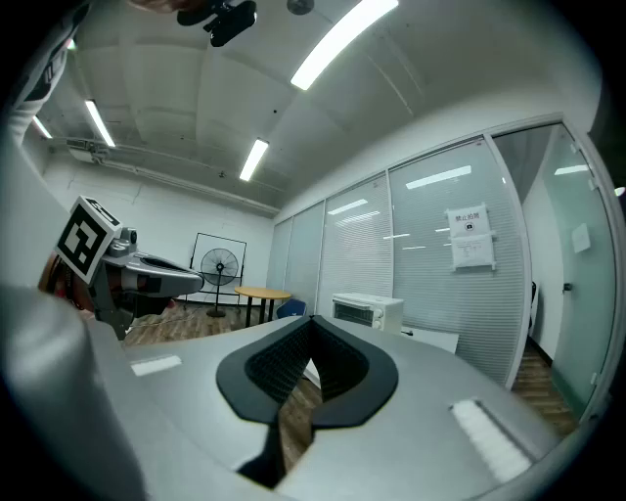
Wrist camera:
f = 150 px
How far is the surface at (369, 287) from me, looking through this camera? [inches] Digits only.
56.4
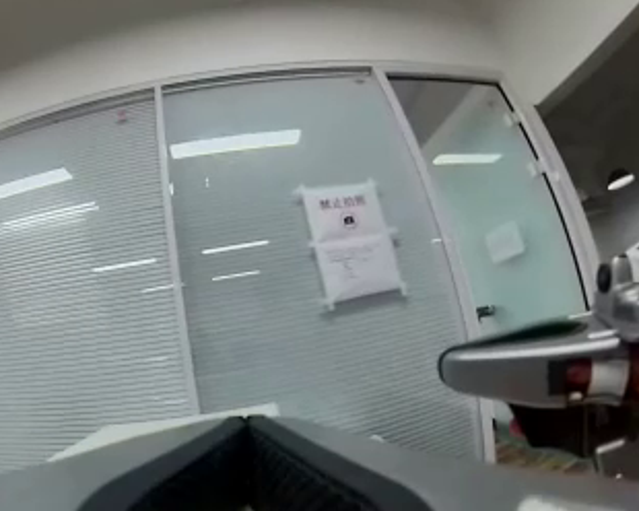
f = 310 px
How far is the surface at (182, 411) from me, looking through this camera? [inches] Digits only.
35.6
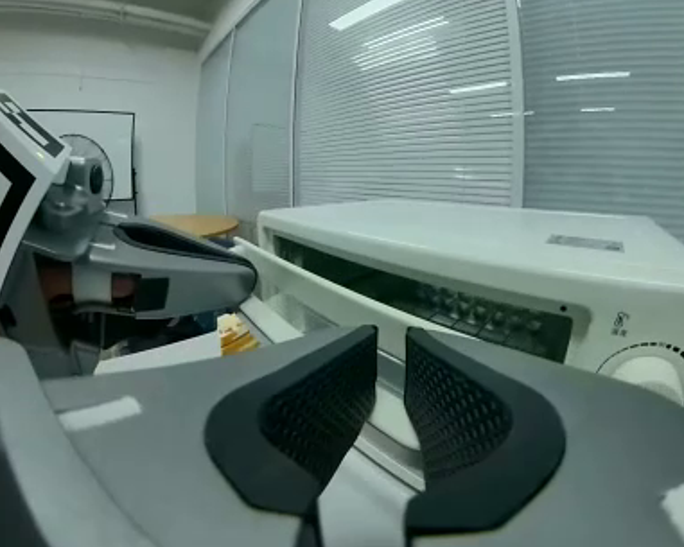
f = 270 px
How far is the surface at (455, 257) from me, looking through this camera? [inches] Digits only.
5.8
